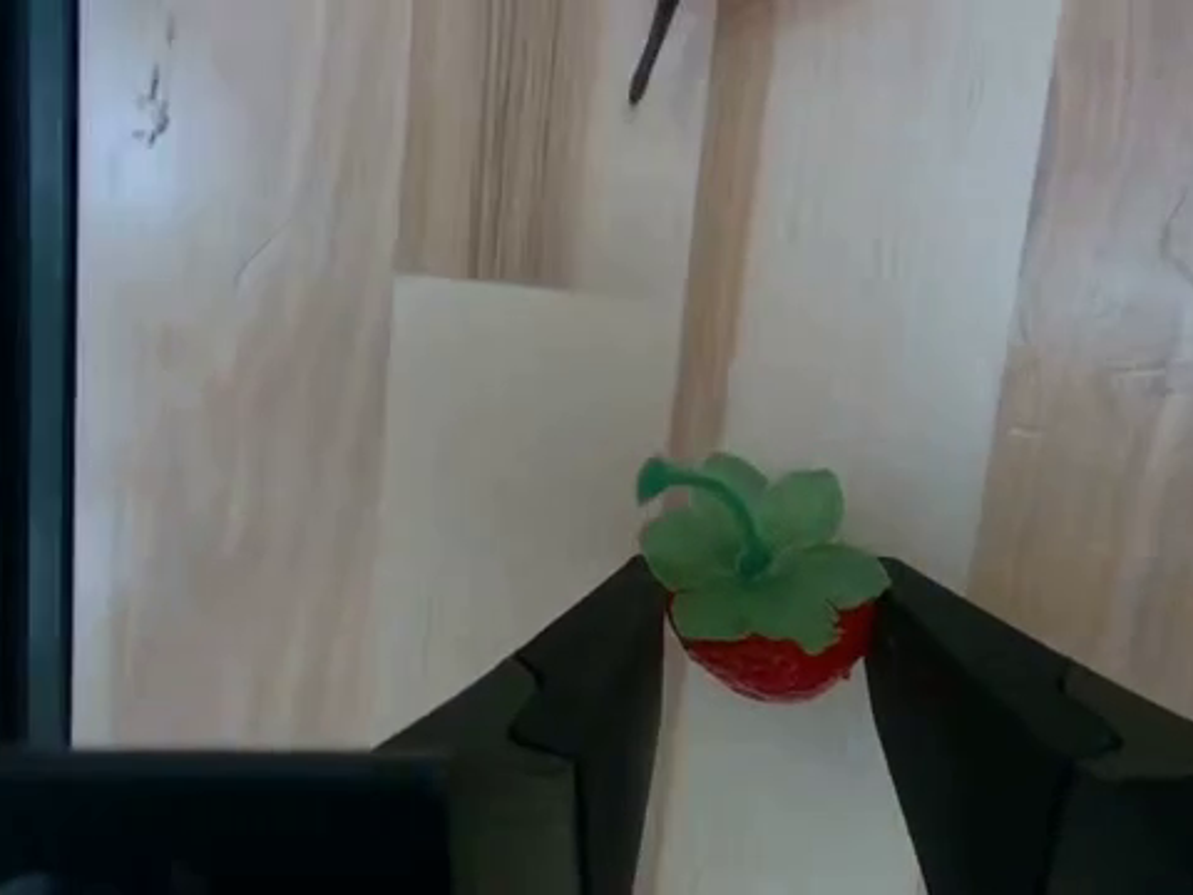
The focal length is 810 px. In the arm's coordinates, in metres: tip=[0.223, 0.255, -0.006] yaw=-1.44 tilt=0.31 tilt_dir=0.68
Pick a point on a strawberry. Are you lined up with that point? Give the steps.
Strawberry: pixel (761, 612)
Where the gripper would land: (767, 590)
Gap right in the picture ≈ 0.000 m
Gap up in the picture ≈ 0.000 m
Picture right, in the arm's axes = (cos(yaw), sin(yaw)) = (cos(-1.44), sin(-1.44)) = (0.130, -0.991)
Picture up, in the arm's axes = (-sin(yaw), cos(yaw)) = (0.991, 0.130)
Move = gap right · picture right + gap up · picture up = 0.000 · (0.130, -0.991) + 0.000 · (0.991, 0.130) = (0.000, 0.000) m
New position = tip + move = (0.223, 0.255) + (0.000, 0.000) = (0.223, 0.255) m
Length of the move = √(0.000² + 0.000²) = 0.000 m
Lined up (within 0.02 m)? 0.000 < 0.02, so yes
